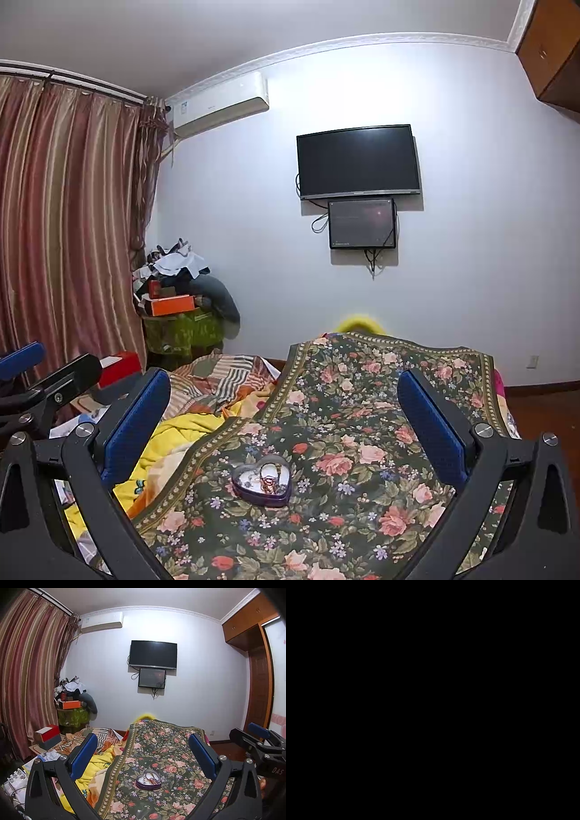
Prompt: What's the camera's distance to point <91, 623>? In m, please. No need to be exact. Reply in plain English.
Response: From the lens, point <91, 623> is about 1.4 m away.

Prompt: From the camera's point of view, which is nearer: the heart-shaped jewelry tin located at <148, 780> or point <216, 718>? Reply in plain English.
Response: For the heart-shaped jewelry tin located at <148, 780> versus point <216, 718>, closer to the camera is the heart-shaped jewelry tin located at <148, 780>.

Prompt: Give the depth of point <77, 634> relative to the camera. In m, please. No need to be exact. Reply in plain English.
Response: The depth at point <77, 634> is 1.6 m.

